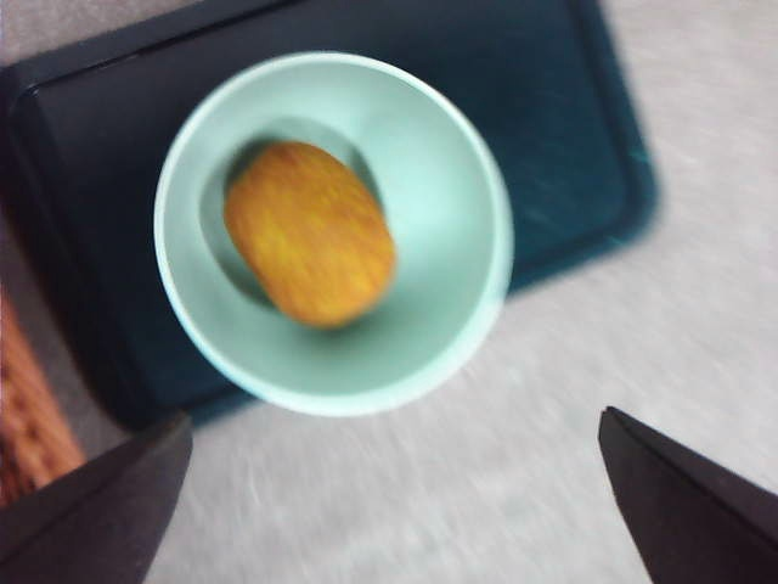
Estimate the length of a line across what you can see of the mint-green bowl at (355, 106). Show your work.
Physical span ~ 12.7 cm
Opposite edges: (333, 52), (333, 415)
Apparent span = 415 - 52 = 363 px
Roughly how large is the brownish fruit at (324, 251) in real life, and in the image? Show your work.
Physical span ~ 7.1 cm
Opposite edges: (260, 153), (364, 312)
Apparent span = sqrt((364 - 260)**2 + (312 - 153)**2) = 190 px
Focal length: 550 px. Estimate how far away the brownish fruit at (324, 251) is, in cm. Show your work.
Distance = focal length * physical span / apparent span = 550 * 7.1 / 190 = 20.6 cm
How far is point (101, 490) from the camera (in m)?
0.09
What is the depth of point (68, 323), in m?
0.23
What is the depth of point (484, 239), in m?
0.21
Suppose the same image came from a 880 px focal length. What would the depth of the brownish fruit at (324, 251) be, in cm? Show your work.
Distance = focal length * physical span / apparent span = 880 * 7.1 / 190 = 32.9 cm
